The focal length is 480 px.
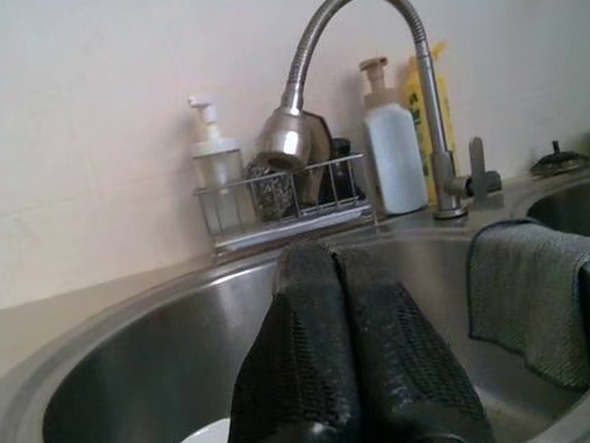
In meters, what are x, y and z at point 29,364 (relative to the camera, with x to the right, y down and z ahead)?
(-0.197, 0.107, 0.354)

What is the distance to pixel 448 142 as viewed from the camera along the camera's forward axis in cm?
58.3

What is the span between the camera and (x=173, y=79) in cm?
56.8

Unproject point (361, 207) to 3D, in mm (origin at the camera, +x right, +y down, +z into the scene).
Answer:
(78, -16, 553)

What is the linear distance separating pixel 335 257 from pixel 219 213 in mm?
470

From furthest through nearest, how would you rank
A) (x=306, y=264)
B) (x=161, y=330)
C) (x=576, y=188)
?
(x=576, y=188), (x=161, y=330), (x=306, y=264)

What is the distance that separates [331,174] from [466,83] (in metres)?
0.245

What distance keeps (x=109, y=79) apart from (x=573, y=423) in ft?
1.827

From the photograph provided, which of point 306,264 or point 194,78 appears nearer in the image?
point 306,264

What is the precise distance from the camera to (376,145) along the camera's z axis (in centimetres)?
55.4

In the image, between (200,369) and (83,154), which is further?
(83,154)

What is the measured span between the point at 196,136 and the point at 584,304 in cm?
44.3

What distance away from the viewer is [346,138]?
592 mm

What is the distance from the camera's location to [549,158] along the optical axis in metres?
0.640

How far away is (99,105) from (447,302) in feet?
1.469

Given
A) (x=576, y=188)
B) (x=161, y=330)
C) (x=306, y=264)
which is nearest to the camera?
(x=306, y=264)

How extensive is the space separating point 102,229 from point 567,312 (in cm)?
49.7

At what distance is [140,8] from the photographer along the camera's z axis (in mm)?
553

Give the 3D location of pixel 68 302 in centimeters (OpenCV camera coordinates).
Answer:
(-25.5, 9.2, 53.5)

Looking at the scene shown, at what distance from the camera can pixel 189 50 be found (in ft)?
1.857

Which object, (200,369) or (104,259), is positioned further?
(104,259)

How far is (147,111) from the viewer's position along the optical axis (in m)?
0.568

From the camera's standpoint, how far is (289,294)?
7.1 centimetres
